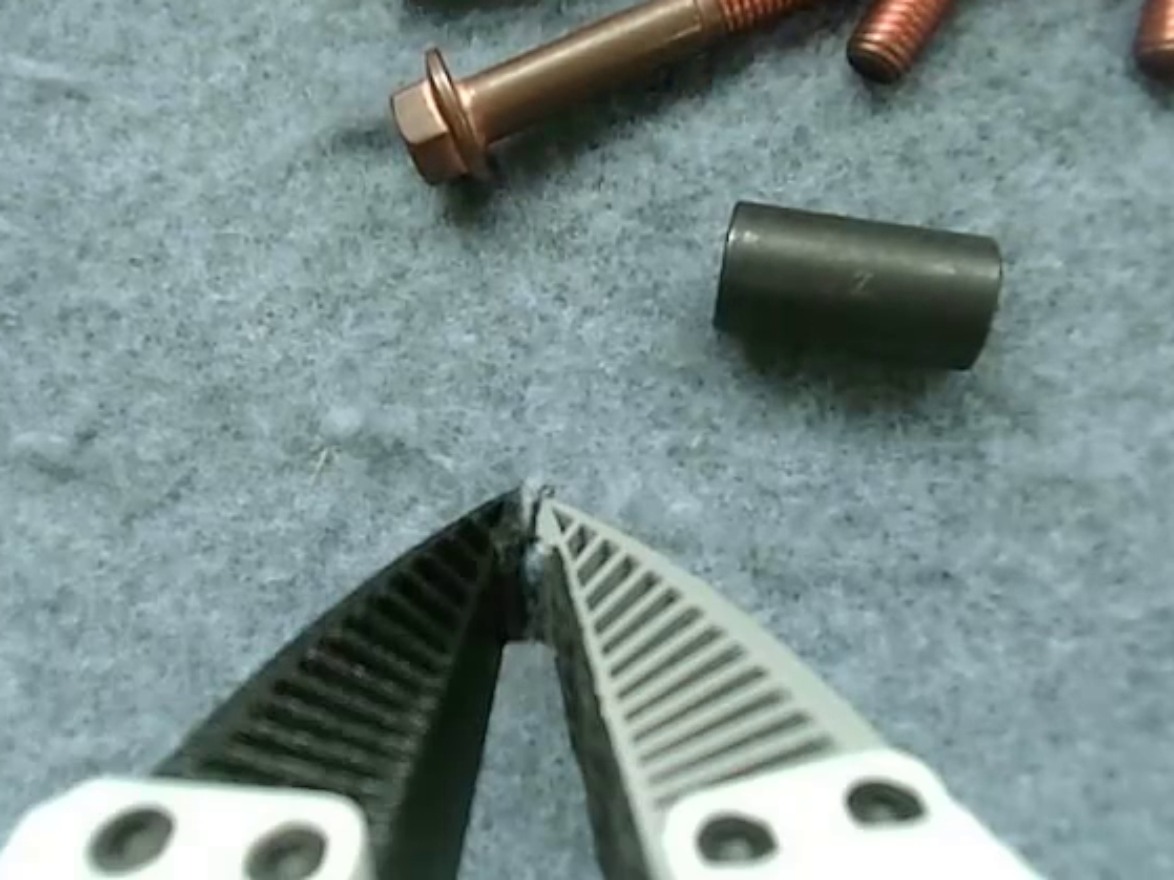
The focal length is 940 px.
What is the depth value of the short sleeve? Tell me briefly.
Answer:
About 5 inches from the camera.
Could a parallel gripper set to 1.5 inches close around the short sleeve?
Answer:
yes
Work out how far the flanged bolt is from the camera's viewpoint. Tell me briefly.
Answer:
About 5 inches.
